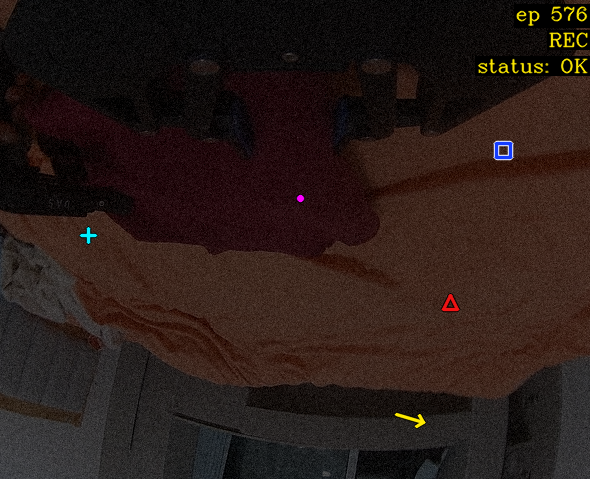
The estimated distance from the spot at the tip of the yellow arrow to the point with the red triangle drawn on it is 138.9cm.
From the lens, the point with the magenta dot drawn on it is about 18.4cm away.
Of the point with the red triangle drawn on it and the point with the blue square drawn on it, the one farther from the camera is the point with the red triangle drawn on it.
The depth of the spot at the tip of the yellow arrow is 134.6cm.
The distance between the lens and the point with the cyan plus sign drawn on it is 41.4cm.
